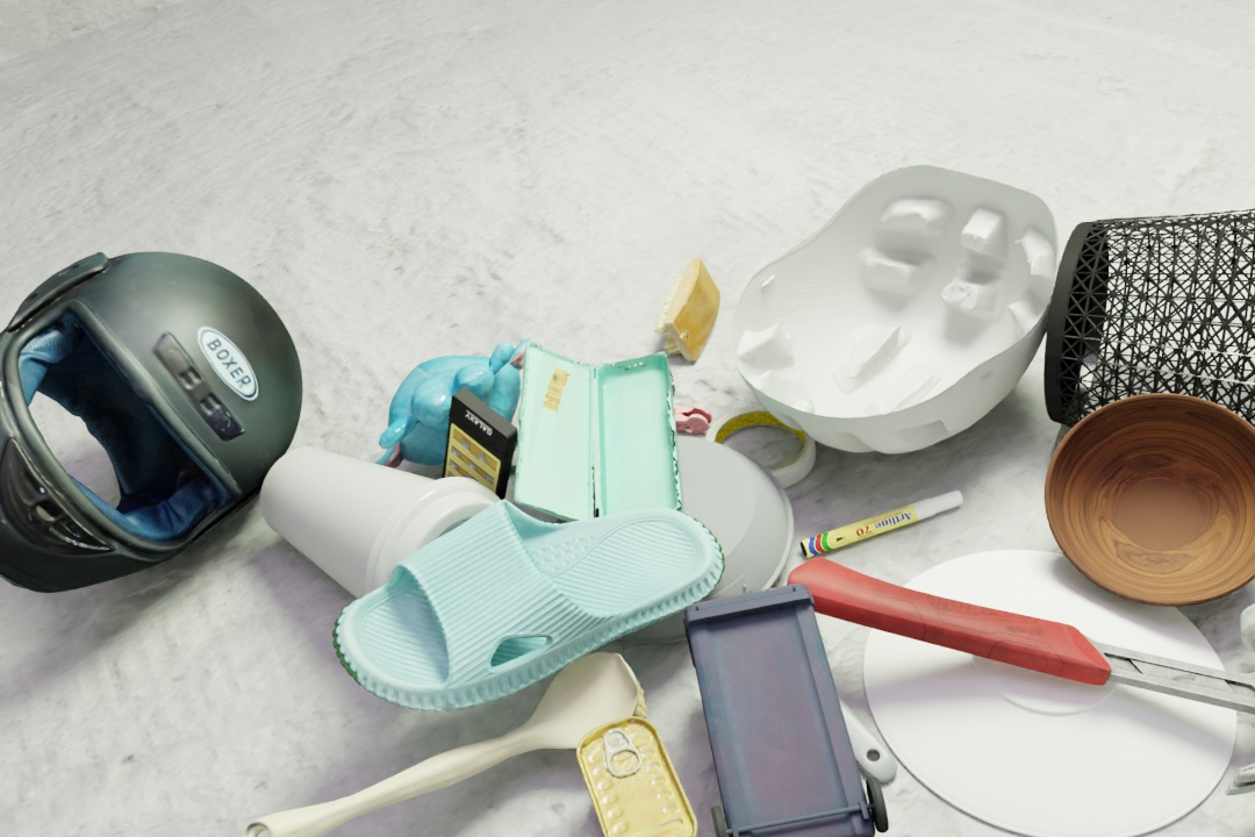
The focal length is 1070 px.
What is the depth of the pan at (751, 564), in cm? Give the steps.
Opposite edges: (627, 635), (893, 781)
True span across the view ≈ 22.4 cm
Span in pixels = √((893 - 627)² + (781 - 635)²) = 303 px
Depth = focal length × true span / span in pixels = 1070 × 22.4 / 303 = 79.1 cm
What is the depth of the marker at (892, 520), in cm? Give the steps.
Opposite edges: (801, 551), (964, 497)
True span across the view ≈ 13.3 cm
Span in pixels = √((964 - 801)² + (551 - 497)²) = 172 px
Depth = focal length × true span / span in pixels = 1070 × 13.3 / 172 = 82.7 cm
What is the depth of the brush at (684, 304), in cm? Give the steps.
Opposite edges: (708, 271), (669, 355)
True span across the view ≈ 9.2 cm
Span in pixels = √((708 - 669)² + (355 - 271)²) = 93 px
Depth = focal length × true span / span in pixels = 1070 × 9.2 / 93 = 105.8 cm
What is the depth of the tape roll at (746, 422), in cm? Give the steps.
Opposite edges: (711, 424), (800, 481)
True span across the view ≈ 9.0 cm
Span in pixels = √((800 - 711)² + (481 - 424)²) = 106 px
Depth = focal length × true span / span in pixels = 1070 × 9.0 / 106 = 90.8 cm
